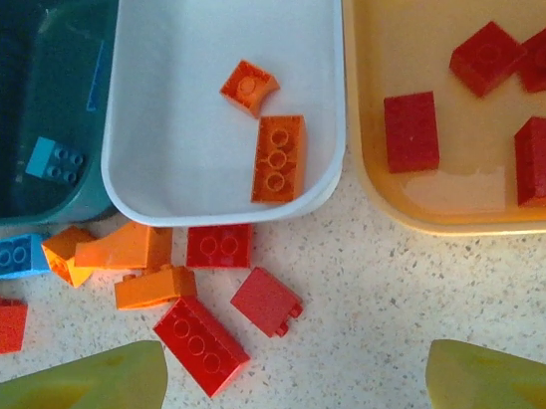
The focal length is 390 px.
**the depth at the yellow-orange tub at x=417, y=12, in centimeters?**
28

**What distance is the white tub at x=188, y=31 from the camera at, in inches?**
14

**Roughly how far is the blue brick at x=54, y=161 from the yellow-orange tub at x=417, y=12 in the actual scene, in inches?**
12

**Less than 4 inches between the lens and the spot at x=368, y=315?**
no

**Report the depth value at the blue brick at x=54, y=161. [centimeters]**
33

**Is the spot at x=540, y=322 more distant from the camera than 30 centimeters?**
no

